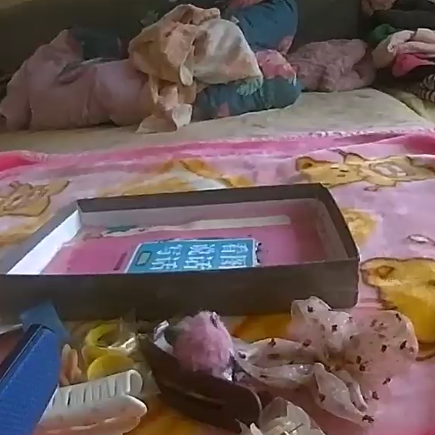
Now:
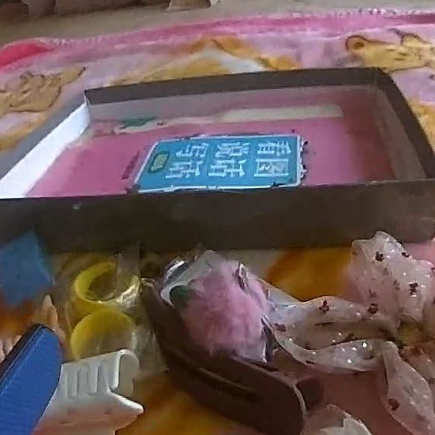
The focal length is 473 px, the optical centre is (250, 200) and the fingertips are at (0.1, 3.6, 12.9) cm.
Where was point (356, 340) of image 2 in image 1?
[296, 364]
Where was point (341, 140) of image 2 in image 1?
[288, 241]
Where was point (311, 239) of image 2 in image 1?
[264, 308]
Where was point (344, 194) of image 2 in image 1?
[286, 272]
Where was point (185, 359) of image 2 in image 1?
[173, 386]
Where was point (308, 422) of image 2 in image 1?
[263, 411]
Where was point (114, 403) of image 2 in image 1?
[128, 402]
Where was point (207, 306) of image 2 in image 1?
[191, 337]
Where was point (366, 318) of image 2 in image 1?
[302, 349]
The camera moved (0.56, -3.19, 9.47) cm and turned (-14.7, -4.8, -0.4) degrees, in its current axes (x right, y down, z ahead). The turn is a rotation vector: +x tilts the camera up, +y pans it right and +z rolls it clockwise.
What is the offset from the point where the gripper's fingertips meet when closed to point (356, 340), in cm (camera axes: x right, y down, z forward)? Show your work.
Match in image 1: (296, 364)
Lens distortion: small
Without the rotation = (296, 364) rotated by (14.7, 4.8, 0.4) degrees = (332, 238)
Disparity in y = 238 − 340 = -102 px
Pixels from centre = 238 − 200 = 38 px
Depth = (focal length × move down − pixels from centre × move ahead) ÷ disparity = (473 × (-3.19) − 38 × 9.47) ÷ (-102) = (-1508.87 − 359.86) ÷ (-102) = -1868.73 ÷ (-102) = 18.3 cm
Right of the camera ≈ 4.3 cm
Down from the camera ≈ 5.7 cm
From the fingertips = (right, down, depth) − fingertips = (4.3, 5.7, 18.3) − (0.1, 3.6, 12.9) = (4.2, 2.1, 5.4) cm
Would the fingertips close on that exact spot? no
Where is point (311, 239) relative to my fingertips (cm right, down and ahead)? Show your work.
Match in image 1: (264, 308)
Lens distortion: small
Without the rotation = (264, 308) rotated by (14.7, 4.8, 0.4) degrees = (303, 185)
Disparity in y = 185 − 239 = -54 px
Pixels from centre = 185 − 200 = -15 px
Depth = (focal length × move down − pixels from centre × move ahead) ÷ disparity = (473 × (-3.19) − (-15) × 9.47) ÷ (-54) = (-1508.87 − (-142.05)) ÷ (-54) = -1366.82 ÷ (-54) = 25.3 cm
Right of the camera = (x − centre x) × depth ÷ focal length = (311 − 250) × 25.3 ÷ 473 = 3.3 cm
Down from the camera = (y − centre y) × depth ÷ focal length = (239 − 200) × 25.3 ÷ 473 = 2.1 cm
From the fingertips = (right, down, depth) − fingertips = (3.3, 2.1, 25.3) − (0.1, 3.6, 12.9) = (3.2, -1.5, 12.4) cm
Would the fingertips close on that exact spot? no
